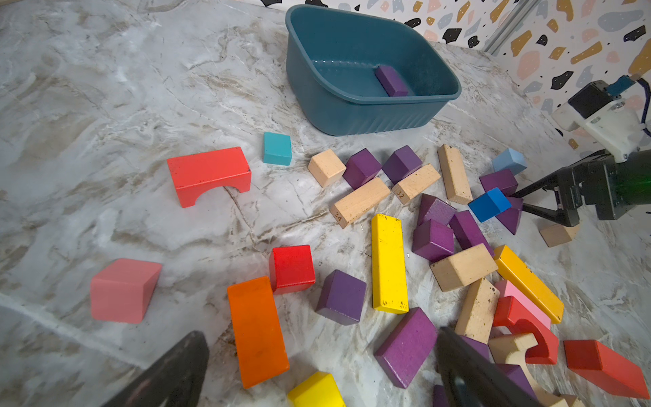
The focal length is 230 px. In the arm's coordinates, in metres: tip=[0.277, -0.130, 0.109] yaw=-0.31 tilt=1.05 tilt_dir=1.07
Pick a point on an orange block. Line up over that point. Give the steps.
Orange block: pixel (263, 359)
Going straight down, the gripper lands at: (283, 347)
Error right in the picture ~ -0.017 m
Error up in the picture ~ -0.008 m
Picture right, in the arm's axes = (cos(yaw), sin(yaw)) = (cos(-0.31), sin(-0.31)) = (0.952, -0.305)
Picture up, in the arm's axes = (-sin(yaw), cos(yaw)) = (0.305, 0.952)
Move = error right * picture right + error up * picture up = -0.017 * (0.952, -0.305) + (-0.008) * (0.305, 0.952) = (-0.019, -0.002) m
Target = tip + move = (0.277, -0.130) + (-0.019, -0.002) = (0.258, -0.132) m
Length of the move = sqrt((-0.019)**2 + (-0.002)**2) = 0.019 m
Lined up already (within 0.02 m)? 0.019 < 0.02, so yes
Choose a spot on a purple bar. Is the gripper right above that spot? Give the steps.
Purple bar: pixel (403, 352)
Going straight down, the gripper lands at: (283, 347)
Error right in the picture ~ 0.096 m
Error up in the picture ~ -0.004 m
Picture right, in the arm's axes = (cos(yaw), sin(yaw)) = (cos(-0.31), sin(-0.31)) = (0.952, -0.305)
Picture up, in the arm's axes = (-sin(yaw), cos(yaw)) = (0.305, 0.952)
Move = error right * picture right + error up * picture up = 0.096 * (0.952, -0.305) + (-0.004) * (0.305, 0.952) = (0.090, -0.033) m
Target = tip + move = (0.277, -0.130) + (0.090, -0.033) = (0.367, -0.163) m
Length of the move = sqrt(0.090**2 + (-0.033)**2) = 0.096 m
Lined up (within 0.02 m)? 0.096 >= 0.02, so no
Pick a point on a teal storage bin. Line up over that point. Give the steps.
Teal storage bin: pixel (340, 44)
Going straight down, the gripper lands at: (283, 347)
Error right in the picture ~ 0.047 m
Error up in the picture ~ 0.372 m
Picture right, in the arm's axes = (cos(yaw), sin(yaw)) = (cos(-0.31), sin(-0.31)) = (0.952, -0.305)
Picture up, in the arm's axes = (-sin(yaw), cos(yaw)) = (0.305, 0.952)
Move = error right * picture right + error up * picture up = 0.047 * (0.952, -0.305) + 0.372 * (0.305, 0.952) = (0.158, 0.340) m
Target = tip + move = (0.277, -0.130) + (0.158, 0.340) = (0.435, 0.210) m
Length of the move = sqrt(0.158**2 + 0.340**2) = 0.375 m
Lined up already (within 0.02 m)? 0.375 >= 0.02, so no
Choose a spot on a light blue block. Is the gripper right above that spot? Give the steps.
Light blue block: pixel (276, 141)
Going straight down, the gripper lands at: (283, 347)
Error right in the picture ~ -0.026 m
Error up in the picture ~ 0.172 m
Picture right, in the arm's axes = (cos(yaw), sin(yaw)) = (cos(-0.31), sin(-0.31)) = (0.952, -0.305)
Picture up, in the arm's axes = (-sin(yaw), cos(yaw)) = (0.305, 0.952)
Move = error right * picture right + error up * picture up = -0.026 * (0.952, -0.305) + 0.172 * (0.305, 0.952) = (0.028, 0.172) m
Target = tip + move = (0.277, -0.130) + (0.028, 0.172) = (0.305, 0.042) m
Length of the move = sqrt(0.028**2 + 0.172**2) = 0.174 m
Lined up (within 0.02 m)? 0.174 >= 0.02, so no
